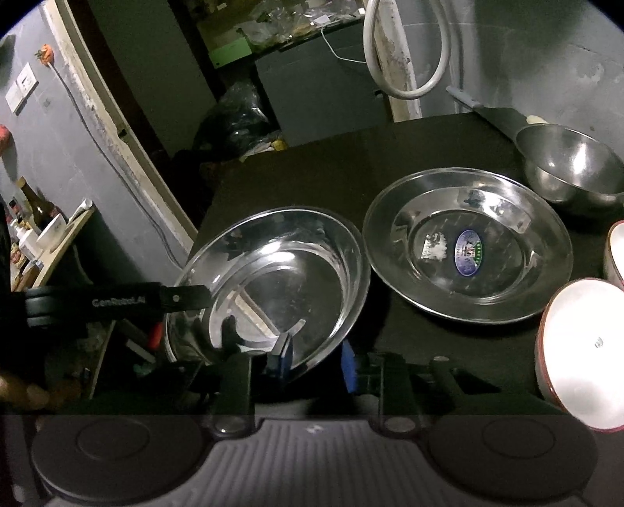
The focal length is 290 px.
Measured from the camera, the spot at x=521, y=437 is 41 millimetres away.
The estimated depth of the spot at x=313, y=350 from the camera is 169 millimetres.
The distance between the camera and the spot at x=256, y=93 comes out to 1445 millimetres.
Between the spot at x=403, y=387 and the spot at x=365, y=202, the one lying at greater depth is the spot at x=365, y=202.
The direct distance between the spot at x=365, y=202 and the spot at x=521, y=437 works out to 252 millimetres.
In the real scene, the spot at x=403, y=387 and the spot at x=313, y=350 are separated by 102 millimetres, point to point.
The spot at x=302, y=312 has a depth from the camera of 195 millimetres.
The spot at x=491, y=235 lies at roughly 196 millimetres from the camera.
